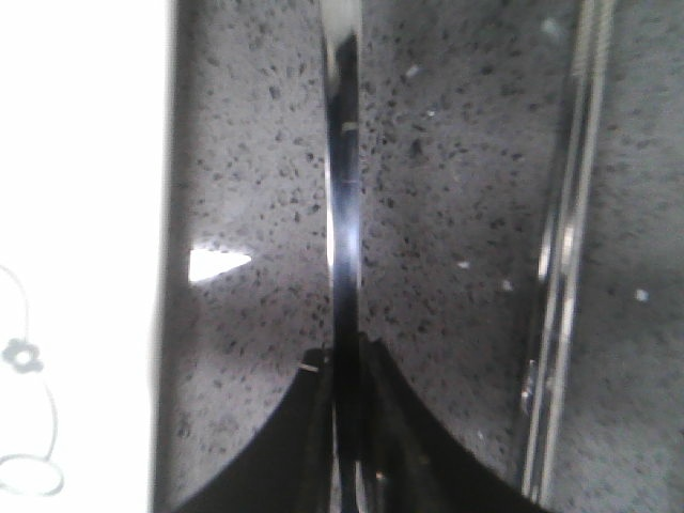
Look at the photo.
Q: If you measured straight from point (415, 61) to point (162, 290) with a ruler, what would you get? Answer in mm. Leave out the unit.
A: 93
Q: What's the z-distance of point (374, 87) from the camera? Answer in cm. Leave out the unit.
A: 14
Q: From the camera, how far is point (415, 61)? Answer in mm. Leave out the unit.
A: 139
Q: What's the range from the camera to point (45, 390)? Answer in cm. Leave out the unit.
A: 15
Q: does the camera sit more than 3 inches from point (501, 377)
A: yes
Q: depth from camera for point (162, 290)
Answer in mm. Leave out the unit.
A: 149
